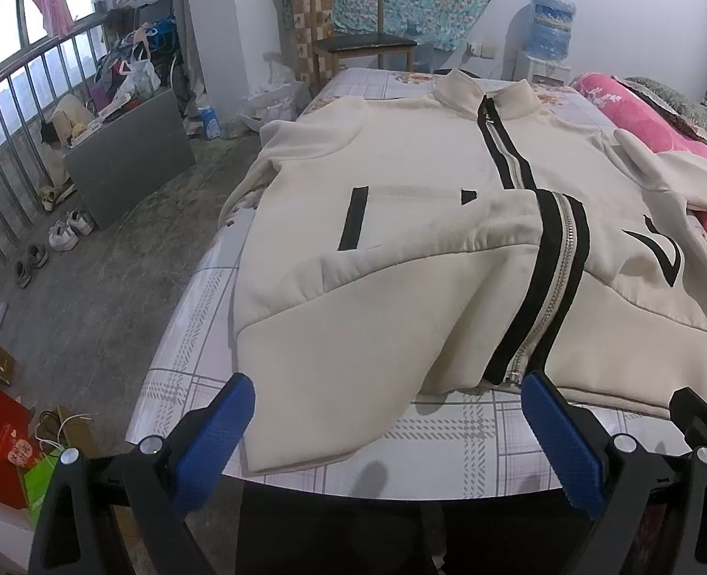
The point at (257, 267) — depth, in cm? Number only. 24.9
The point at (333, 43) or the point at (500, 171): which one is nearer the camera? point at (500, 171)
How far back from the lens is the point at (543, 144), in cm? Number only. 37.6
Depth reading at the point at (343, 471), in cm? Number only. 17.0
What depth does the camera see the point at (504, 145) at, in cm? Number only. 37.4
